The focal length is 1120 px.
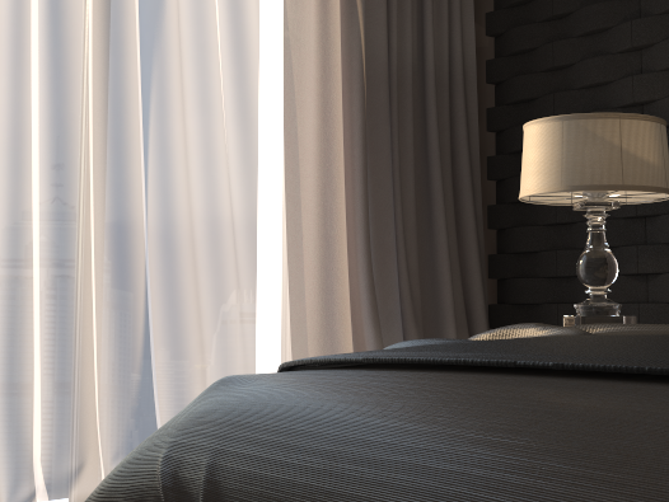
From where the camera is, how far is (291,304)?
3.97 m

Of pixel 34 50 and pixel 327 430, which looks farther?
pixel 34 50

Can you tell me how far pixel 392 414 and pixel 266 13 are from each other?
2779 millimetres

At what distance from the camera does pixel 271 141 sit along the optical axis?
3959 millimetres

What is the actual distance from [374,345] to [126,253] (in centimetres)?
98

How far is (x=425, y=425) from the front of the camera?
1.36m

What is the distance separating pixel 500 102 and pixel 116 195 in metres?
1.71

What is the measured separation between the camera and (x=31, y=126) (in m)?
3.30

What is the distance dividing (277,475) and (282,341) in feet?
8.07

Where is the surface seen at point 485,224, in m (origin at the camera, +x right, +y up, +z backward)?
(0.63, 0.11, -4.64)

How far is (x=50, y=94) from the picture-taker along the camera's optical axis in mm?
3440

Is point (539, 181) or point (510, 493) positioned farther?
point (539, 181)

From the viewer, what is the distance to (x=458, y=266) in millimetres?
4410

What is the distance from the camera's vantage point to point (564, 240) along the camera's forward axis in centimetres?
418

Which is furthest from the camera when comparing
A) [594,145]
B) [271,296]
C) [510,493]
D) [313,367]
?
[271,296]

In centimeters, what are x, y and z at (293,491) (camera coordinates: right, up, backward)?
(-5, -31, -147)

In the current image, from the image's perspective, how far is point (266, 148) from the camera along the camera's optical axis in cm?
393

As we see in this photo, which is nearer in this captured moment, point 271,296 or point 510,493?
point 510,493

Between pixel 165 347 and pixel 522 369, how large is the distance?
229 centimetres

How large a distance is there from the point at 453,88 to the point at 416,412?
10.7 ft

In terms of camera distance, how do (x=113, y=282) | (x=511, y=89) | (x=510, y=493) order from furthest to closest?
1. (x=511, y=89)
2. (x=113, y=282)
3. (x=510, y=493)

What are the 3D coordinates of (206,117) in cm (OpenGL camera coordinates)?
(-43, 45, -378)

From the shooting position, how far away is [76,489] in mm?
3387
